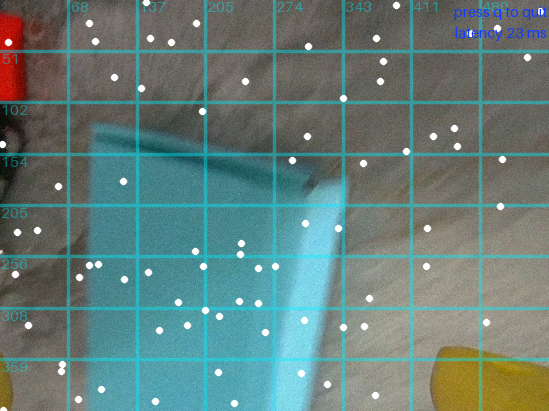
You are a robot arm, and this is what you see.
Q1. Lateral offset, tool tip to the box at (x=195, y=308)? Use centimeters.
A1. left 1.1

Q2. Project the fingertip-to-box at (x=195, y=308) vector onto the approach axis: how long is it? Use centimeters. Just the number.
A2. 9.0

